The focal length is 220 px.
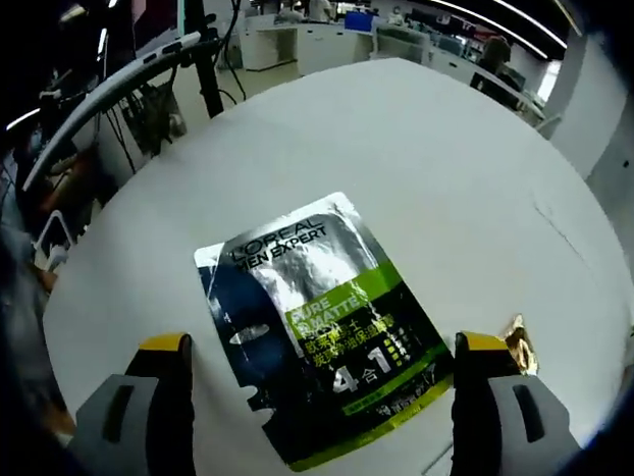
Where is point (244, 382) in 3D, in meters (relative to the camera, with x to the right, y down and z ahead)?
(-0.042, 0.082, 0.098)

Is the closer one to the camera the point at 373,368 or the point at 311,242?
the point at 373,368

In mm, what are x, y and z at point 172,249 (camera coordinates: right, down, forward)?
(-114, 9, 143)

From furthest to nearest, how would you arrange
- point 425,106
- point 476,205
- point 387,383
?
point 425,106, point 476,205, point 387,383

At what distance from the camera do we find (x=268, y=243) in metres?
0.144

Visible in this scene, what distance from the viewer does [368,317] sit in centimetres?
11.7

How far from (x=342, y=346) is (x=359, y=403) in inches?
1.43

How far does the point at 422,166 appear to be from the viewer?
0.192m

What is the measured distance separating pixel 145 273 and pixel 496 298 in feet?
0.917

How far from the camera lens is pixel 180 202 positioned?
0.550 ft

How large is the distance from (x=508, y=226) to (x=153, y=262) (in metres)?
0.329

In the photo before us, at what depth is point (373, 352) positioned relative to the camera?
107 mm

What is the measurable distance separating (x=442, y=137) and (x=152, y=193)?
358 mm

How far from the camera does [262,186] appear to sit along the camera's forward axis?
17.4 cm

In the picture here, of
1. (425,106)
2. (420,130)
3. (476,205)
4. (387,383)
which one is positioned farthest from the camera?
(425,106)

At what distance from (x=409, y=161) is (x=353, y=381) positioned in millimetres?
198

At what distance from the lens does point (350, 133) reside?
0.717ft

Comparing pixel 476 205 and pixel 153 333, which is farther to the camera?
pixel 476 205

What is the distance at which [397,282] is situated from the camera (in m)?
0.127

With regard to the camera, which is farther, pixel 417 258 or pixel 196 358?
pixel 417 258

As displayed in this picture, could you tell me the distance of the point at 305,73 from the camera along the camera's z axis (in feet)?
6.639

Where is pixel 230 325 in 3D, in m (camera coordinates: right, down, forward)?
(-0.052, 0.053, 0.115)

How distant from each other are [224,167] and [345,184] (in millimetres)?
117
